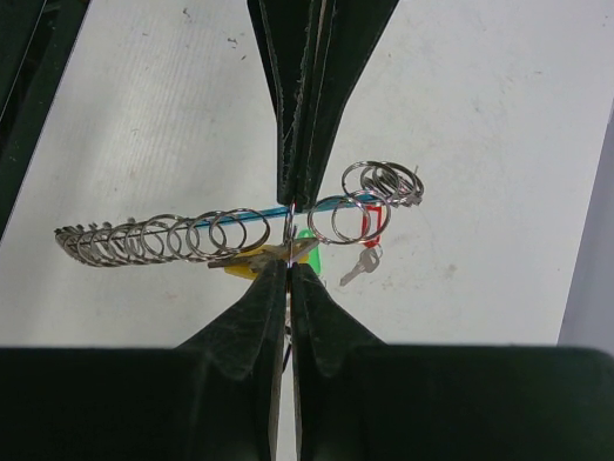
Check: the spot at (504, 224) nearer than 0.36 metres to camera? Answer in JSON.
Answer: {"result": false}
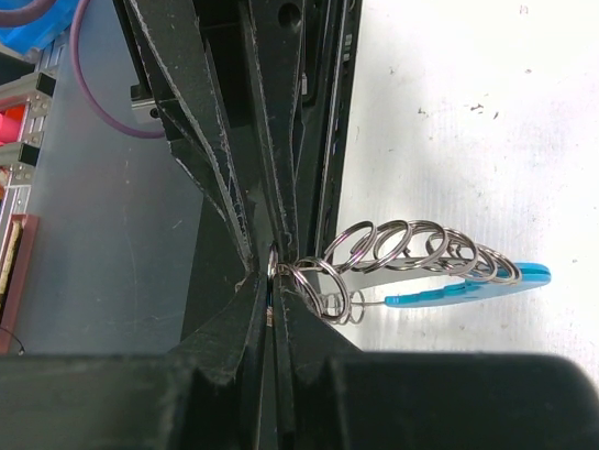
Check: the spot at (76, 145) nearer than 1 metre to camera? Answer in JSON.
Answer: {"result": true}
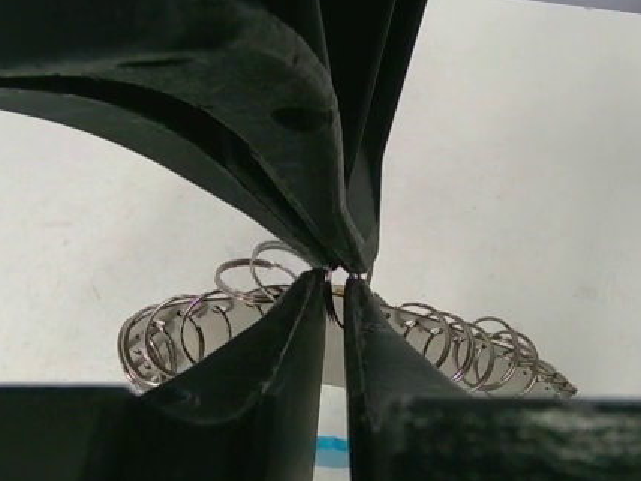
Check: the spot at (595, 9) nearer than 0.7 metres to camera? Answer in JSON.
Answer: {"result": true}
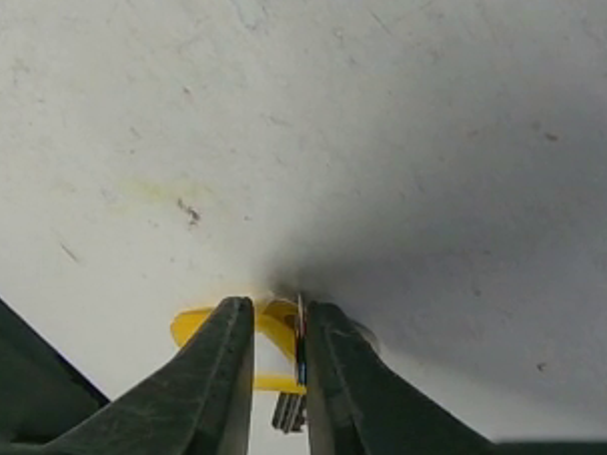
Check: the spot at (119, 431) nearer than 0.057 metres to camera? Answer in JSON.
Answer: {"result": false}
